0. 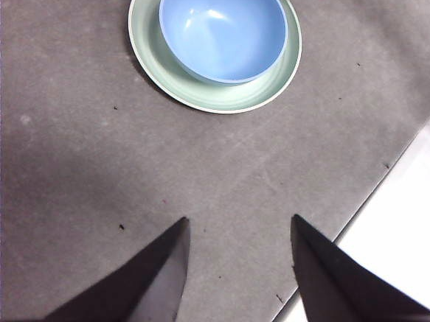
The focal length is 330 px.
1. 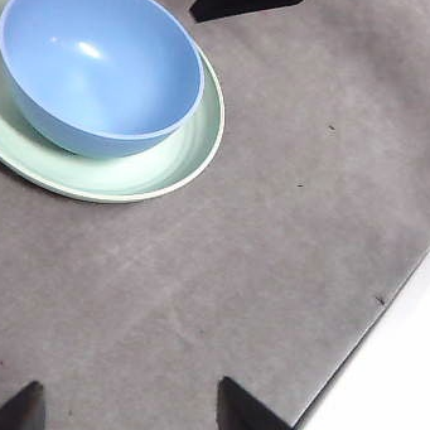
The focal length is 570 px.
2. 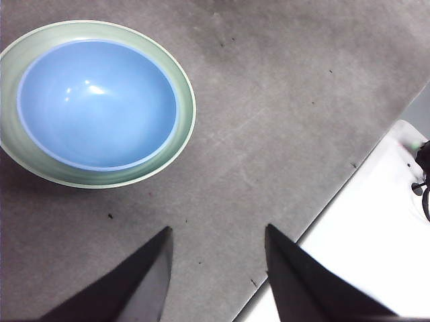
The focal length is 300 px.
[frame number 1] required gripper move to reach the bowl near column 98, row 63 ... 1 inch to the left / 2 inches up / 14 inches forward.
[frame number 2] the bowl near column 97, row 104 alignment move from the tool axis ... 5 inches to the left / 1 inch up.
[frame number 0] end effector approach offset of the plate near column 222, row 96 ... 11 inches.
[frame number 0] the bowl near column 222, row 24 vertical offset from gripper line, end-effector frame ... 3 inches up.
